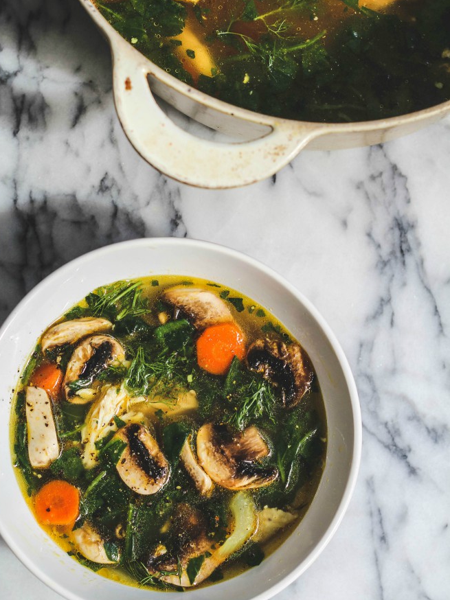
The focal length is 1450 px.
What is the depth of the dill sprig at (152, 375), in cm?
77.5
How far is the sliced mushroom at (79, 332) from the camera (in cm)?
77.2
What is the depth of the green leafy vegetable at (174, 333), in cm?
77.4
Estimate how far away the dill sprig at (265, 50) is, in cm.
75.9
